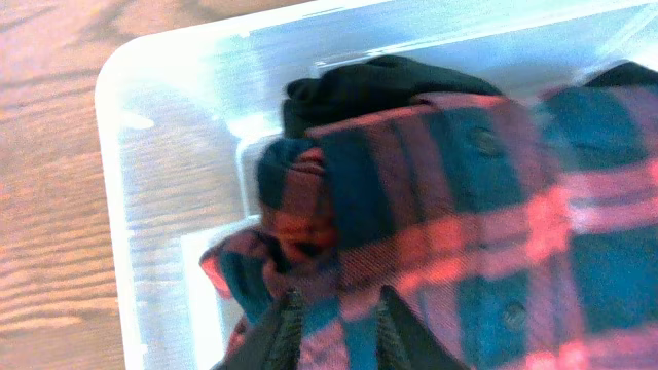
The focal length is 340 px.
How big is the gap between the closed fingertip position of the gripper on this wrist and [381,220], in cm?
4.5

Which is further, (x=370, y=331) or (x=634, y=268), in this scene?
(x=634, y=268)

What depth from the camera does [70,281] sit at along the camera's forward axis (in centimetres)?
28.5

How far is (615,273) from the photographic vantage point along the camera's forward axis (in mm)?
148

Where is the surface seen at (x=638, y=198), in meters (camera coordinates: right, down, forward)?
(0.139, 0.006, 0.149)

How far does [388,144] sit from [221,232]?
188 millimetres

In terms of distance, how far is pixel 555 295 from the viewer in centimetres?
14.4

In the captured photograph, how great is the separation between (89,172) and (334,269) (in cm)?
27.4

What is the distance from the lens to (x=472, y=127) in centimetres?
14.3

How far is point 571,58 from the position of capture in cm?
22.7

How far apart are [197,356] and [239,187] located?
0.466ft

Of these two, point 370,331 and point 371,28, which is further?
point 371,28

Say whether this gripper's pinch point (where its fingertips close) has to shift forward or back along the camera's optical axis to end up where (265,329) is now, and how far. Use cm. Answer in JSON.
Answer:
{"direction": "back", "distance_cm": 2.4}

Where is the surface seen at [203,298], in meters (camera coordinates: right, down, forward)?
(-0.106, 0.093, 0.274)

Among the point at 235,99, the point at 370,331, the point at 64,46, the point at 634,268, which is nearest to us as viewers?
the point at 370,331

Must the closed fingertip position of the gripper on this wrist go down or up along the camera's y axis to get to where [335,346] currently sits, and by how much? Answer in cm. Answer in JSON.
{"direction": "down", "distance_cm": 2.7}

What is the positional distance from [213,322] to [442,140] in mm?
234

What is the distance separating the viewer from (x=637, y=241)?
0.488ft

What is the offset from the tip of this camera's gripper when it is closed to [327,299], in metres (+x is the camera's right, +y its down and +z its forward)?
(0.000, 0.009, 0.029)

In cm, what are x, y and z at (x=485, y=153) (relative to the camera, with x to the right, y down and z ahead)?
(6.5, -1.4, 14.0)

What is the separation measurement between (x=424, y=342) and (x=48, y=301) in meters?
0.350

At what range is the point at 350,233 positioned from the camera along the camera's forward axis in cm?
12.6

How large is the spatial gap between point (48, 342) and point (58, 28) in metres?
0.280

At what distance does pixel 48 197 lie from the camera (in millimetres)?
292

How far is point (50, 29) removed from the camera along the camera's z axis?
0.304m

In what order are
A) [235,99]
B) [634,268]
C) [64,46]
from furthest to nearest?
[64,46], [235,99], [634,268]

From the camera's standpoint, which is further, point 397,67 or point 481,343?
point 397,67
